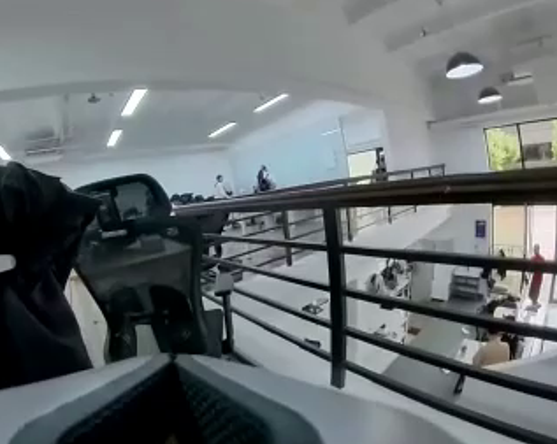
Give the range difference of pixel (188, 158) relative to the clothing @ (13, 288).
5.77m
Please tell me the depth of pixel (201, 164) as seen from the camera.
6.13m
What's the camera's distance to pixel (378, 99)?
4.37m
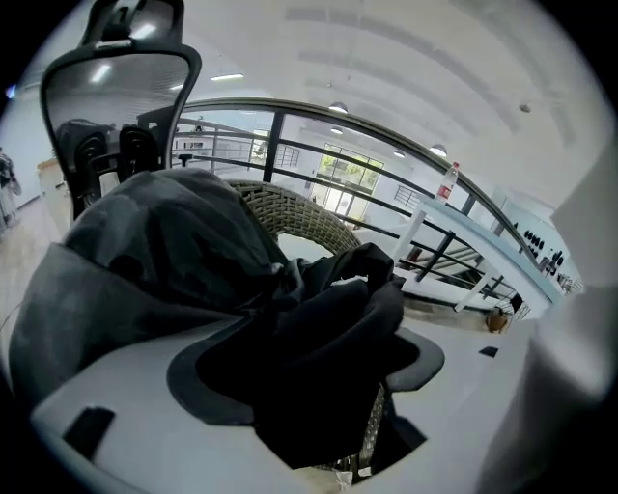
Please tell me the depth of pixel (400, 145) as seen from the camera.
0.63m
What's the camera's distance to pixel (379, 140)?
0.65m
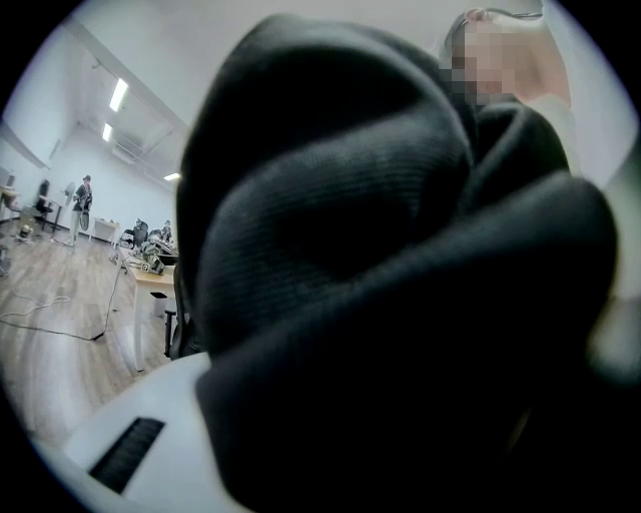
Please tell me the depth of pixel (405, 154) as seen from the camera.
0.09m
